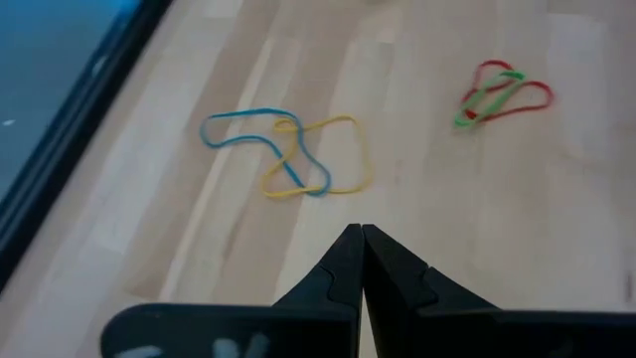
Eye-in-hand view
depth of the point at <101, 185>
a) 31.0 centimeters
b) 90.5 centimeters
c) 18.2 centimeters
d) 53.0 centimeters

a) 31.0 centimeters

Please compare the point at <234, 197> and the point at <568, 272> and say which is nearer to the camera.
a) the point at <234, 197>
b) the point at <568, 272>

b) the point at <568, 272>

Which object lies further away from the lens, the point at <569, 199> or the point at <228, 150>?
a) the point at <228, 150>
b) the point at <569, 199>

a) the point at <228, 150>

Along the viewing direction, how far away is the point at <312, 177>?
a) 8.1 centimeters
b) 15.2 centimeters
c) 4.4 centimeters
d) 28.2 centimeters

d) 28.2 centimeters

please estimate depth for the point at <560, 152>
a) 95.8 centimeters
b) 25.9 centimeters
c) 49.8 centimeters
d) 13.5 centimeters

b) 25.9 centimeters

